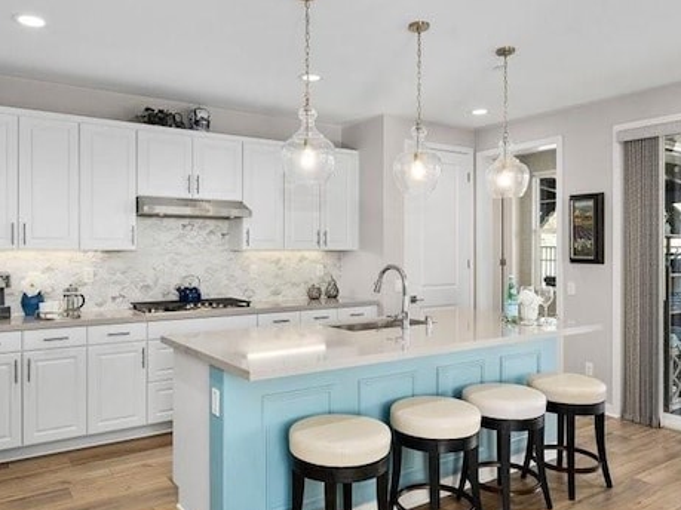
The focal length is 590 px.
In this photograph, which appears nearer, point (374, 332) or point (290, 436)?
point (290, 436)

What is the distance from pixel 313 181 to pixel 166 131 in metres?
2.07

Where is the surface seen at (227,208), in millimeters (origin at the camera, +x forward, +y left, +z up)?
(5116, 951, 390)

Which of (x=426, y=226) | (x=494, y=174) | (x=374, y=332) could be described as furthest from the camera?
(x=426, y=226)

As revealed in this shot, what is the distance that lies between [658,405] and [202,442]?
3676 millimetres

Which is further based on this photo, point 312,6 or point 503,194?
point 503,194

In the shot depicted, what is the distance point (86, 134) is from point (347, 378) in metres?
2.99

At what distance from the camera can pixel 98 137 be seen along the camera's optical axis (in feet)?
15.3

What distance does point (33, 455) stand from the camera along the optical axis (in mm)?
4175

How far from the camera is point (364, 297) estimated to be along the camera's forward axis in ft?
19.2

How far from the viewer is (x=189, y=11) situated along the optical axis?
11.1 feet

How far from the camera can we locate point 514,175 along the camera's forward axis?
3.91m

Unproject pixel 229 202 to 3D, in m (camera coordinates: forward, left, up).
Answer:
(5.21, 0.96, 0.45)

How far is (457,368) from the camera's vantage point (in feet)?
11.0

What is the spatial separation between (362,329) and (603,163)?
2851mm

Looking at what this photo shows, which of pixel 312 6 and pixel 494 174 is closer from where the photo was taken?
pixel 312 6

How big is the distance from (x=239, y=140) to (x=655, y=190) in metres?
3.50

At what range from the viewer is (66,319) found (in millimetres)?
4322

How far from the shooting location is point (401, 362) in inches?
122

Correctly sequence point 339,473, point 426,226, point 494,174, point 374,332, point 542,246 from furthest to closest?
point 542,246
point 426,226
point 494,174
point 374,332
point 339,473

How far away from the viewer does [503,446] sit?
2.87m

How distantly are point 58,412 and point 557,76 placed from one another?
4.35 metres

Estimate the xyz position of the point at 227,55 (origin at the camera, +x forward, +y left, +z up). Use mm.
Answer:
(4084, 744, 1324)
